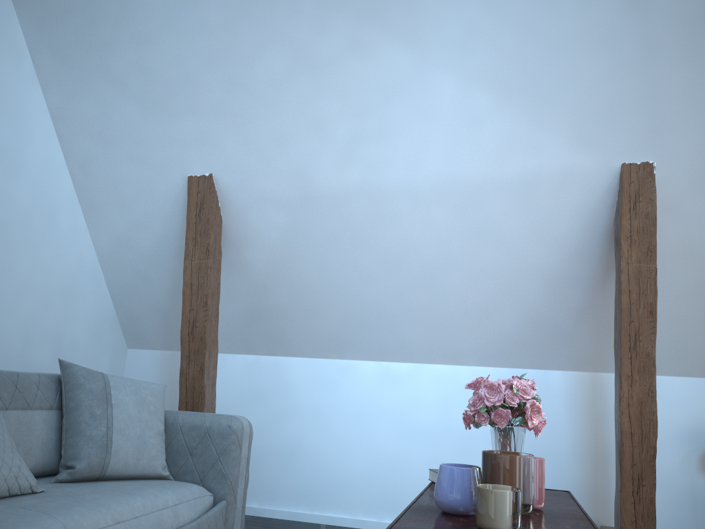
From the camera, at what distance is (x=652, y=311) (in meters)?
2.76

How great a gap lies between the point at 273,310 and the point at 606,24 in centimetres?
230

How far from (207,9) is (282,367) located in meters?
2.08

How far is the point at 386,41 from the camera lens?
9.20ft

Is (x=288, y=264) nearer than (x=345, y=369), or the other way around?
(x=288, y=264)

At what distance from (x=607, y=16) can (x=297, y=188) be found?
5.44ft

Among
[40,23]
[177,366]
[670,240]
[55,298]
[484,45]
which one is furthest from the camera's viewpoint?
[177,366]

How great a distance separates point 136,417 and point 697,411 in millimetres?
2816

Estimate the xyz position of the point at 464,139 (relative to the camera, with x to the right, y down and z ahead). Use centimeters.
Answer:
(54, -60, 294)

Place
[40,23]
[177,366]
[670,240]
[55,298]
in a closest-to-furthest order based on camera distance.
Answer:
[670,240] < [40,23] < [55,298] < [177,366]

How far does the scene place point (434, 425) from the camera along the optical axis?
11.6 ft

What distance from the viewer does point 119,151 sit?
3.39m

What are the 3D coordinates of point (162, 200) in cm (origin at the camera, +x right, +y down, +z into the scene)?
(-108, -36, 349)

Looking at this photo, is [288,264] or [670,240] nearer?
[670,240]

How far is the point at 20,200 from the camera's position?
3.19 metres

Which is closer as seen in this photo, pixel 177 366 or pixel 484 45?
pixel 484 45

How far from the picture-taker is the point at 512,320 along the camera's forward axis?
3.35 meters

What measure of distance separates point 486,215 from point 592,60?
86cm

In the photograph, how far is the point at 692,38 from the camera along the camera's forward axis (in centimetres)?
253

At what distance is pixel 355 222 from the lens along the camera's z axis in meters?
3.28

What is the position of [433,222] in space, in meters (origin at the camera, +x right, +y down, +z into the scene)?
(0.42, -0.22, 3.18)

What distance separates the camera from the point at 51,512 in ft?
6.06

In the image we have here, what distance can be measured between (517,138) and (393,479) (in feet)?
6.60
